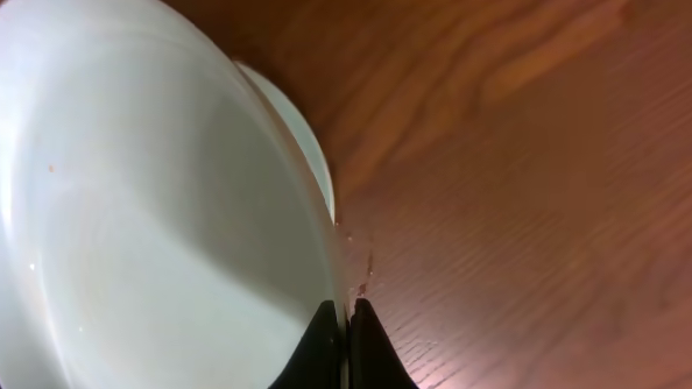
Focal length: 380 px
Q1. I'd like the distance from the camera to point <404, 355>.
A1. 10 inches

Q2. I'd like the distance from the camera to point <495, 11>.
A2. 9 inches

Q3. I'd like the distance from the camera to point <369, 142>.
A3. 9 inches

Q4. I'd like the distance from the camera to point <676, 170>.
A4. 9 inches

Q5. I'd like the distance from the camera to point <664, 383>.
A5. 10 inches

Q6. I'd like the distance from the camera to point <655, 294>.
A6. 10 inches

